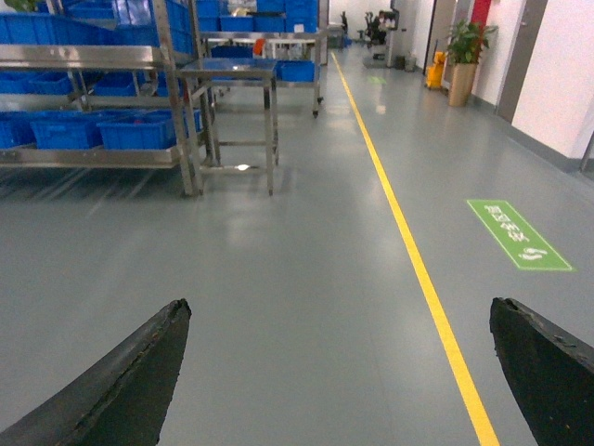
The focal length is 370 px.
- Is point (55, 147) nearer the camera than point (24, 46) is?
- No
- From this vantage point, how far off is the bins seen at (140, 130) (feet)? Roughly is fine. Tell me briefly.
- Roughly 7 feet from the viewpoint.
- farther from camera: point (155, 372) than point (187, 291)?
- No
- Looking at this photo, what's the depth of point (145, 34) (feet)? Roughly is fine. Tell me briefly.
- 7 feet, roughly.
